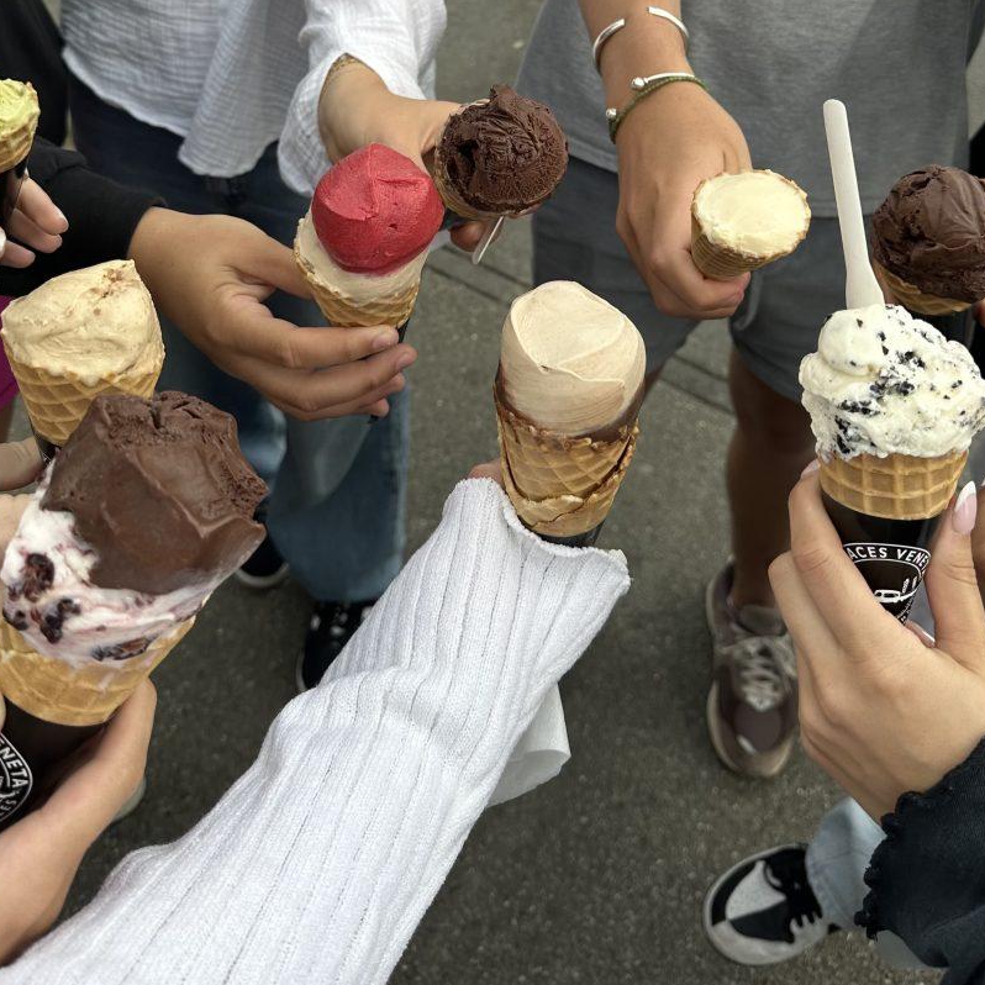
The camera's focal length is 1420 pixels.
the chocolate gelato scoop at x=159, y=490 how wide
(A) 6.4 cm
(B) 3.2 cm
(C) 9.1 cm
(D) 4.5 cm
(A)
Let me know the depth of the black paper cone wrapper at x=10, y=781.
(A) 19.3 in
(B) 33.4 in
(A)
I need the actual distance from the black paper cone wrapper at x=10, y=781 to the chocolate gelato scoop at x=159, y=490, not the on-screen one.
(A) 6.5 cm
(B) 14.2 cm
(B)
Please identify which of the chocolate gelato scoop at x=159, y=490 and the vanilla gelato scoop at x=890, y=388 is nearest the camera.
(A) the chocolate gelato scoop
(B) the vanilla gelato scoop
(A)
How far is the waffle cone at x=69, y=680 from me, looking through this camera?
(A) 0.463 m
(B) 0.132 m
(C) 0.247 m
(A)
